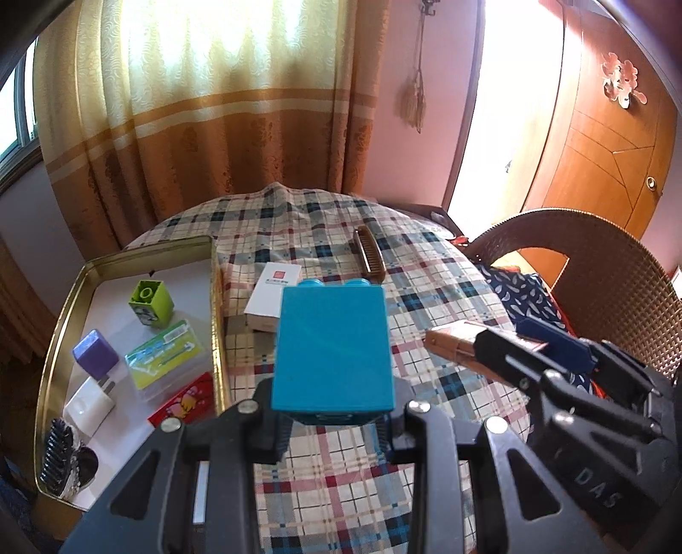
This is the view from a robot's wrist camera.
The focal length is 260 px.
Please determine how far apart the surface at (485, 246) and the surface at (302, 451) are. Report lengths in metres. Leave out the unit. 0.492
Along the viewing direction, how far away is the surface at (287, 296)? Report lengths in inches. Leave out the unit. 2.9
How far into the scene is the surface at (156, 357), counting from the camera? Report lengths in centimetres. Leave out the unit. 17.7
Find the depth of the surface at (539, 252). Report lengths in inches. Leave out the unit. 49.1
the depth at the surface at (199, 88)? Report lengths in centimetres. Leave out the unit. 39.4
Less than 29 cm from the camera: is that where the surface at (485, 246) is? nope
